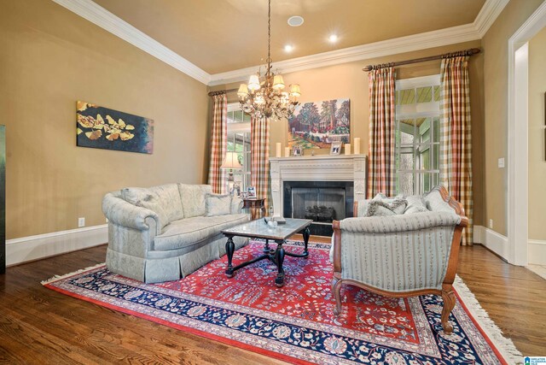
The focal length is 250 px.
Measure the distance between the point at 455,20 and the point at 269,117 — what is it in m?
3.30

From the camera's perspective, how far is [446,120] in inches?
161

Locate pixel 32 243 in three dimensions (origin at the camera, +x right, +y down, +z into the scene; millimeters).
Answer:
(-2919, 736, 3055)

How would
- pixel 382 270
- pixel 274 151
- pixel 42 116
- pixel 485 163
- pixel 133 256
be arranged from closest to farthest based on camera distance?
pixel 382 270 < pixel 133 256 < pixel 42 116 < pixel 485 163 < pixel 274 151

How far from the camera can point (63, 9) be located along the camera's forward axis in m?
3.31

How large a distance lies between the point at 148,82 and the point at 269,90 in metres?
2.68

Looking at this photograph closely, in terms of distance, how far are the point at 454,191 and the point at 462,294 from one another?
225 cm

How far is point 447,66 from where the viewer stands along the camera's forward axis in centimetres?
407

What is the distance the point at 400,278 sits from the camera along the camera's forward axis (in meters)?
1.78

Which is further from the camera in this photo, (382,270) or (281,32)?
(281,32)

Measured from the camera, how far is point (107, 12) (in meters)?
3.67

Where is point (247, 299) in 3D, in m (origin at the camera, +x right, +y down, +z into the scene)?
(-0.22, 1.01, 2.16)

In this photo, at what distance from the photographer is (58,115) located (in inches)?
128

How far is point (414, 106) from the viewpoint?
4578 mm

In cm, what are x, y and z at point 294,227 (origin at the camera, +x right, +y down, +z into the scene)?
(25, 51, 284)

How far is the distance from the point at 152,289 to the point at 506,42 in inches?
198

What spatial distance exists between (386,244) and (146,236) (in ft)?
7.15

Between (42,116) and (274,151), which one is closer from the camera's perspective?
(42,116)

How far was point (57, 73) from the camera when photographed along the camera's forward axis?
3.26m

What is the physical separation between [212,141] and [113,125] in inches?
87.4

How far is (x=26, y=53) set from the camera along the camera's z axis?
2973mm

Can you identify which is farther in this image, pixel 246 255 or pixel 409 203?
pixel 246 255

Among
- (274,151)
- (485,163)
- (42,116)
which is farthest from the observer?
(274,151)
